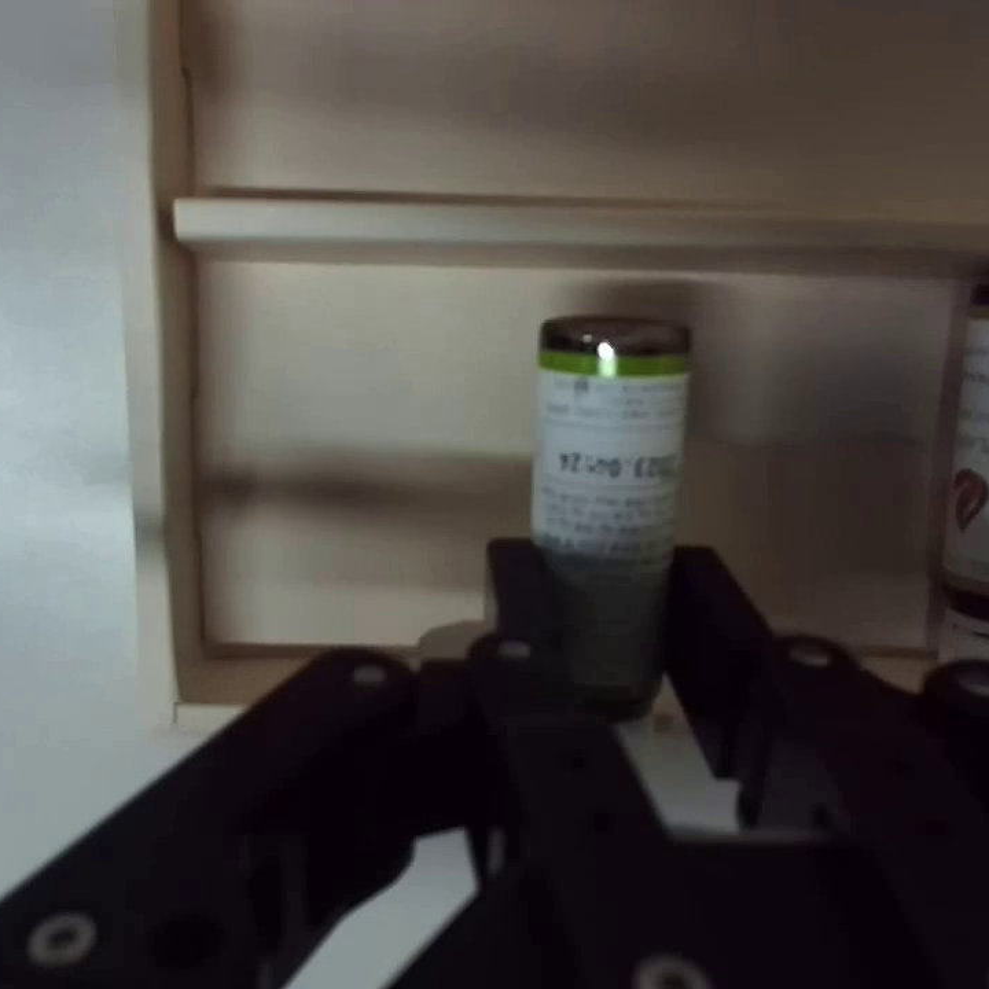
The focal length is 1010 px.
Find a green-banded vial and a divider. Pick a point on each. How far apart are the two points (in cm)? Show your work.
Green-banded vial: pixel (611, 426), depth: about 15.3 cm
Divider: pixel (640, 238), depth: about 18.3 cm
Difference in the image plane: about 3.8 cm
Depth difference = 18.3 - 15.3 = 3.0 cm
Straight-line distance = sqrt(difference in the image plane^2 + depth difference^2) = sqrt(3.8^2 + 3.0^2) = 4.8 cm
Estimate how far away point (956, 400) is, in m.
0.20
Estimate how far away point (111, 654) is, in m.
0.21
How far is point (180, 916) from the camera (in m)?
0.08
